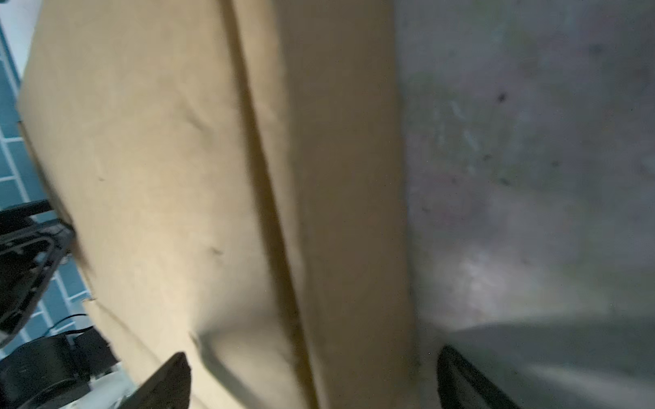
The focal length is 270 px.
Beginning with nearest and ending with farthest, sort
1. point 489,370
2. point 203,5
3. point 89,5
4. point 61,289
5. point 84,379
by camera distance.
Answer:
point 203,5 → point 89,5 → point 489,370 → point 84,379 → point 61,289

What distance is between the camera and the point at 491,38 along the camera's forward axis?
0.07 metres

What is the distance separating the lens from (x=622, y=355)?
0.227ft

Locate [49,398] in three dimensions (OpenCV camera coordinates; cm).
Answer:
(-34.1, 22.1, 30.9)

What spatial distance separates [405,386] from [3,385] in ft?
1.56

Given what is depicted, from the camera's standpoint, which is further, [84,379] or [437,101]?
[84,379]

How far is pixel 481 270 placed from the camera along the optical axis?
0.271ft

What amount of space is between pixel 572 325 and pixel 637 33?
0.06m

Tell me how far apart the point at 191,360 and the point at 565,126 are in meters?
0.15

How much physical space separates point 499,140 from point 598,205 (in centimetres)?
2.4

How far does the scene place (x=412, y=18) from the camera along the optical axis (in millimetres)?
75

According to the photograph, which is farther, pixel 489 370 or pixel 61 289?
pixel 61 289

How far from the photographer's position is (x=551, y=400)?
8.2 cm

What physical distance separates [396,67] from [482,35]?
2.1cm

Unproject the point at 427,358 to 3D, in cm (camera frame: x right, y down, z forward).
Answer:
(3.6, 5.3, 10.3)

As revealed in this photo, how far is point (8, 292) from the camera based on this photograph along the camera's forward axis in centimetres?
18.5

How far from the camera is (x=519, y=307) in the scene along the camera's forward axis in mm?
80

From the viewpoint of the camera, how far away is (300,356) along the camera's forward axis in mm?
77

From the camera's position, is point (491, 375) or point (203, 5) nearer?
point (203, 5)

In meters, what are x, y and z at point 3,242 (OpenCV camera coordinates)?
(-0.230, 0.025, 0.179)

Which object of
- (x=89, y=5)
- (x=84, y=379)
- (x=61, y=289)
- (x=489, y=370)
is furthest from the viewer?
(x=61, y=289)

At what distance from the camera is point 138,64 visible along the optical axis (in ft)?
0.20
